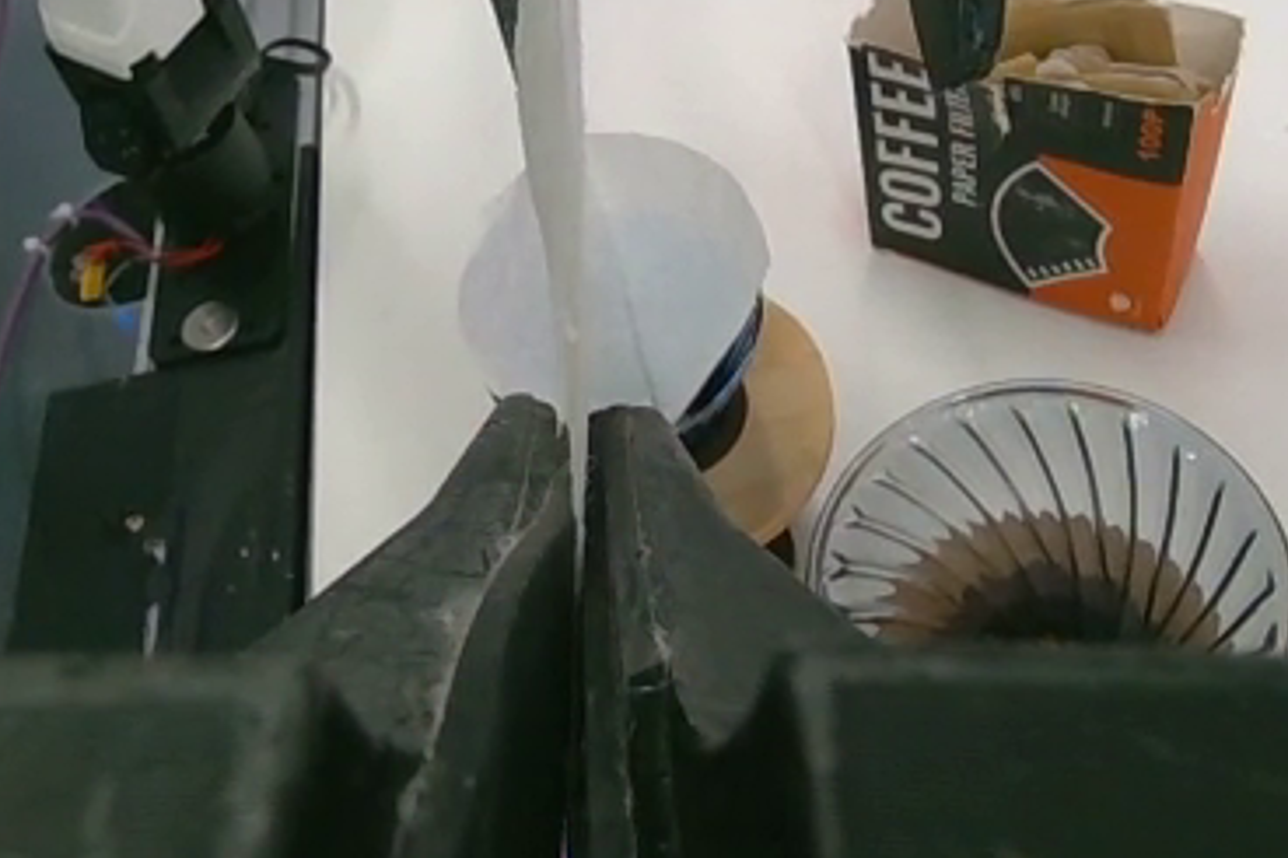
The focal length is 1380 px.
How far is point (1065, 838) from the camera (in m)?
0.030
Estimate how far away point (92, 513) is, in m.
0.631
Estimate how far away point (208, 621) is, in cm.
58.6
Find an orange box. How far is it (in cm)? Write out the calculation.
Location: (1048, 180)
Opposite edges: (856, 93), (1213, 177)
Apparent span = sqrt((1213 - 856)**2 + (177 - 93)**2) = 367 px
Physical span ~ 14.0 cm
Depth = focal length * physical span / apparent span = 1380 * 14.0 / 367 = 52.6 cm
